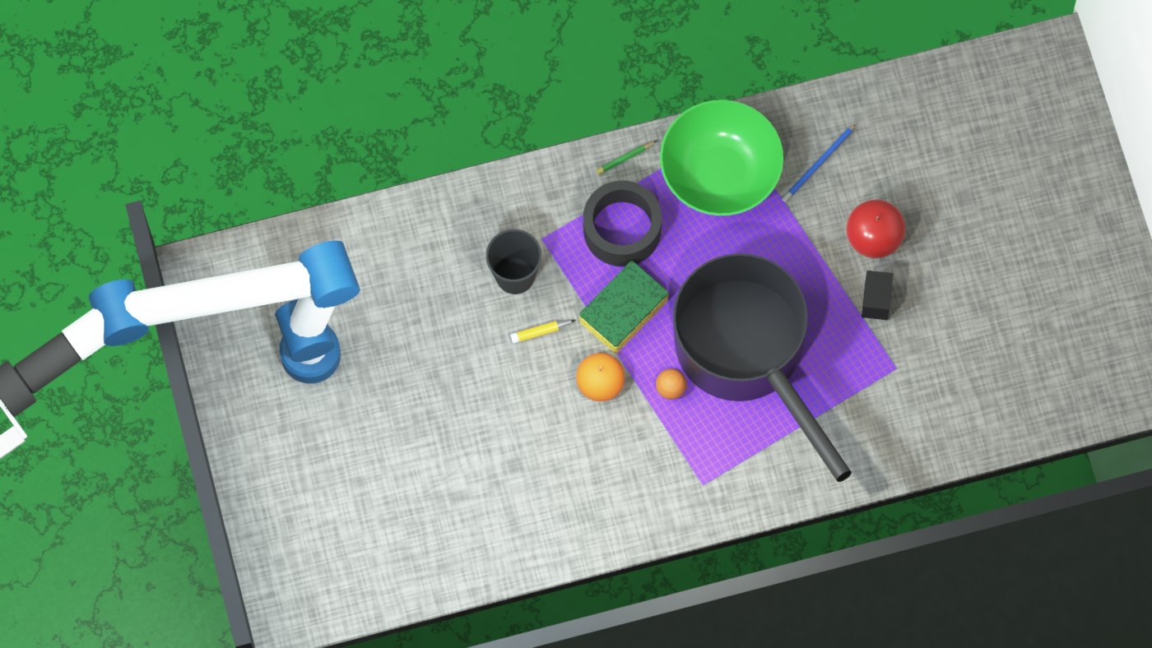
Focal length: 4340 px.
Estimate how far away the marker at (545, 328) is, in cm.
565.5
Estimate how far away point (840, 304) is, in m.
5.588
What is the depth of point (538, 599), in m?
6.407
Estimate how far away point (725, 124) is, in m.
5.646
